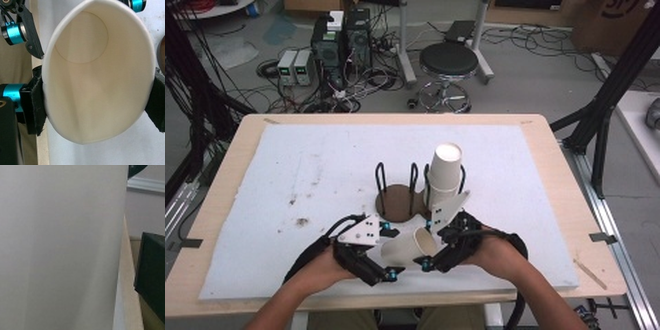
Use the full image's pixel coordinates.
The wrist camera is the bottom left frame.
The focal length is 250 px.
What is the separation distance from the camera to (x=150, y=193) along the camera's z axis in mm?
1163

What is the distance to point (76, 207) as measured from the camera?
0.090 m

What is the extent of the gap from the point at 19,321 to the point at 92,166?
60 mm

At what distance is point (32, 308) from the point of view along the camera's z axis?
8.8cm

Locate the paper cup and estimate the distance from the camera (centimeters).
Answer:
(46, 232), 8.8 centimeters

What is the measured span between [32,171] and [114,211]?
0.034m

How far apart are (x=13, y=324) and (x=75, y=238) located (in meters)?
0.038

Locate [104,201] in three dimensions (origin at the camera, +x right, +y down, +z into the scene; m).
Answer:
(0.007, -0.016, 0.096)

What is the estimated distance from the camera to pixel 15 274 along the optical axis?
0.286 ft

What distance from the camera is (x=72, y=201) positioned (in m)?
0.089

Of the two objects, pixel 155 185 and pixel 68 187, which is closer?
pixel 68 187

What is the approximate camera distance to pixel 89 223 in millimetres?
92

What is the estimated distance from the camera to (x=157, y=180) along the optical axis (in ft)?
3.927

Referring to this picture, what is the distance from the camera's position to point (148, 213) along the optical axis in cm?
109.2

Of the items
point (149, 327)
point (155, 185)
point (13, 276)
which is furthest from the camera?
point (155, 185)

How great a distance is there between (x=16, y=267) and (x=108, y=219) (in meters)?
0.038

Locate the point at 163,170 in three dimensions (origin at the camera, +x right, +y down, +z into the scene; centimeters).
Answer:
(34.8, -34.7, 124.3)
